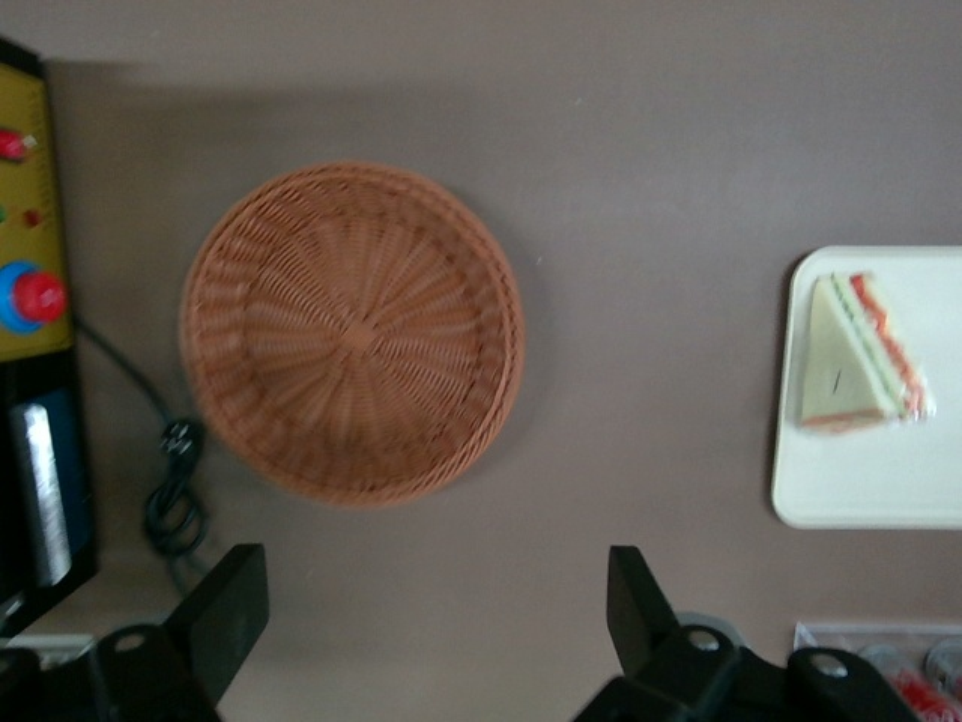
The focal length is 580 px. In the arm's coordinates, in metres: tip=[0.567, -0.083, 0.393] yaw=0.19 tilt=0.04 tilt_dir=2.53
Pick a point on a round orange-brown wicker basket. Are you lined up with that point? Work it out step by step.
Round orange-brown wicker basket: pixel (353, 333)
Going straight down, the gripper lands at: (480, 370)
Offset right in the picture ≈ -0.115 m
Offset up in the picture ≈ 0.034 m
Picture right, in the arm's axes = (cos(yaw), sin(yaw)) = (cos(0.19), sin(0.19)) = (0.982, 0.189)
Picture up, in the arm's axes = (-sin(yaw), cos(yaw)) = (-0.189, 0.982)
Move = offset right × picture right + offset up × picture up = -0.115 × (0.982, 0.189) + 0.034 × (-0.189, 0.982) = (-0.119, 0.012) m
Target = tip + move = (0.567, -0.083) + (-0.119, 0.012) = (0.448, -0.071) m
Distance to move = √((-0.119)² + 0.012²) = 0.120 m
Lined up (within 0.02 m)? 0.120 ≥ 0.02, so no
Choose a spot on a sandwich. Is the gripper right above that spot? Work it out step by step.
Sandwich: pixel (857, 360)
Going straight down, the gripper lands at: (480, 370)
Offset right in the picture ≈ 0.308 m
Offset up in the picture ≈ 0.011 m
Picture right, in the arm's axes = (cos(yaw), sin(yaw)) = (cos(0.19), sin(0.19)) = (0.982, 0.189)
Picture up, in the arm's axes = (-sin(yaw), cos(yaw)) = (-0.189, 0.982)
Move = offset right × picture right + offset up × picture up = 0.308 × (0.982, 0.189) + 0.011 × (-0.189, 0.982) = (0.300, 0.069) m
Target = tip + move = (0.567, -0.083) + (0.300, 0.069) = (0.867, -0.014) m
Distance to move = √(0.300² + 0.069²) = 0.308 m
Lined up (within 0.02 m)? 0.308 ≥ 0.02, so no
